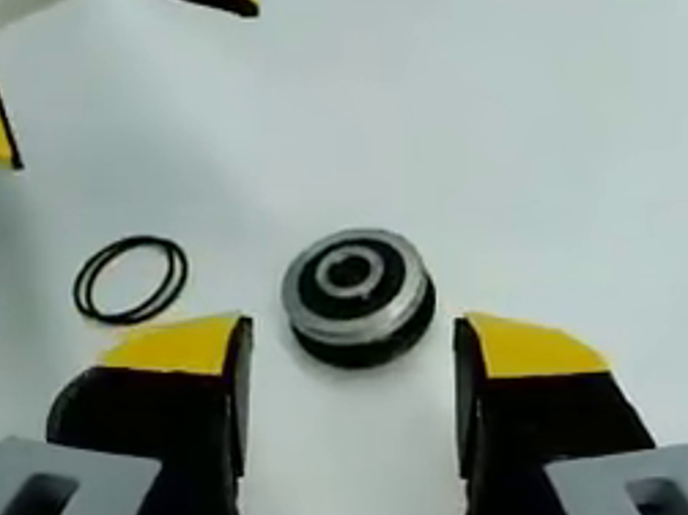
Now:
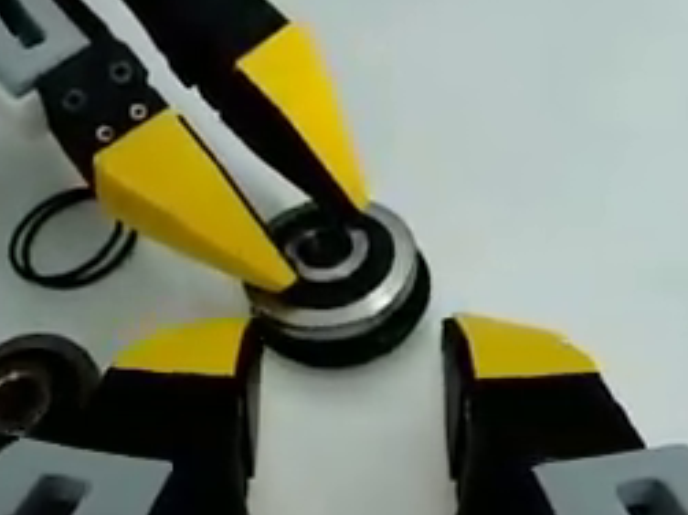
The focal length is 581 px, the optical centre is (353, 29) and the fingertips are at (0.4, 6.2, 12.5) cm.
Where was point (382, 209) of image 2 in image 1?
[391, 234]
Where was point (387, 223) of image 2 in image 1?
[397, 245]
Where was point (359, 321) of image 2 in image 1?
[371, 330]
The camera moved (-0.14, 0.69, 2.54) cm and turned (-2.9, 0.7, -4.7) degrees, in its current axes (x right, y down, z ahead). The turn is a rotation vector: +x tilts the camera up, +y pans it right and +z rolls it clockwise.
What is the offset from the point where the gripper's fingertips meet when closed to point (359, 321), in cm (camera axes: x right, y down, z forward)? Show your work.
In image 1: (371, 330)
Lens distortion: too large to triangulate
Depth ≈ 11.1 cm
Right of the camera ≈ 0.1 cm
Down from the camera ≈ 6.1 cm
From the fingertips = (right, down, depth) − fingertips = (0.1, 6.1, 11.1) − (0.4, 6.2, 12.5) = (-0.3, -0.1, -1.4) cm
If I closed now, would that point be between the fingertips? yes
